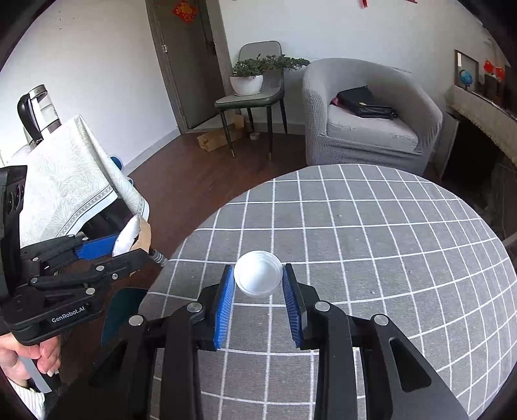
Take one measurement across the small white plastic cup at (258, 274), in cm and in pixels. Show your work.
Actual size ≈ 2.9 cm
Opposite edges: (258, 250), (258, 296)
Size in pixels = 296 − 250 = 46 px
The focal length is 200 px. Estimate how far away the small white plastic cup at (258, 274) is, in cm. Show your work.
Distance = focal length × actual size / size in pixels = 200 × 2.9 / 46 = 12.6 cm
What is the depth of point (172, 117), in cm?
191.5
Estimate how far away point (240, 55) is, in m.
1.150
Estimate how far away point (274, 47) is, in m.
1.023
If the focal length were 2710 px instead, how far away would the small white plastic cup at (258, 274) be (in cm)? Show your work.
Distance = focal length × actual size / size in pixels = 2710 × 2.9 / 46 = 170.8 cm
